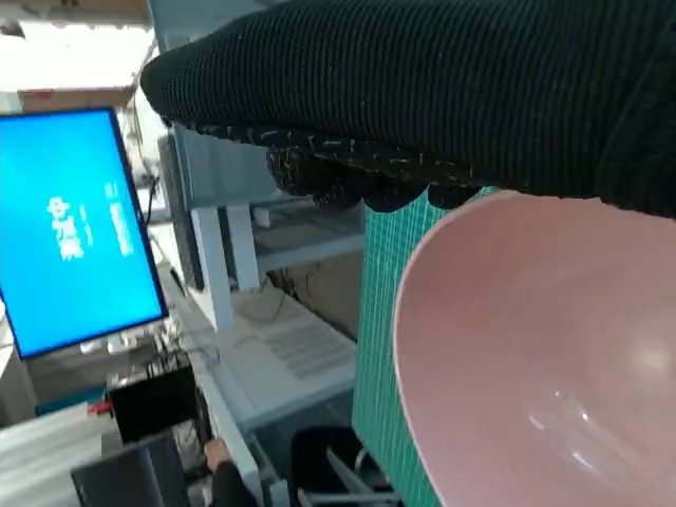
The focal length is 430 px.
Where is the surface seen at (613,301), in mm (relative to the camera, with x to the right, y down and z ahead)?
(109, 20, 166)

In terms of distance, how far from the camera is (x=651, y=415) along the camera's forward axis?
0.167 metres

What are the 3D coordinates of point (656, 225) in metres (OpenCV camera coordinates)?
(0.102, -0.008, 0.135)

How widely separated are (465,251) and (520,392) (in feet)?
0.270

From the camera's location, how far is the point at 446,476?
0.198 meters

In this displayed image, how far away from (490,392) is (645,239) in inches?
3.81

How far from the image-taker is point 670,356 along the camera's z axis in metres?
0.159

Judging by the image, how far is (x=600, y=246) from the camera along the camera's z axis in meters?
0.152

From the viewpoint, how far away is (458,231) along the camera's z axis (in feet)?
0.509

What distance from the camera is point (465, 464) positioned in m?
0.198

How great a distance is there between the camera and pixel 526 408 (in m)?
0.199

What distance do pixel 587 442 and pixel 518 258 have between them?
92 mm

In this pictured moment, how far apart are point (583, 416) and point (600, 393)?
0.014m

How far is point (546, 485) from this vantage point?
0.186m

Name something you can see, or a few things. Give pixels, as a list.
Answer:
- blue monitor screen [66,227]
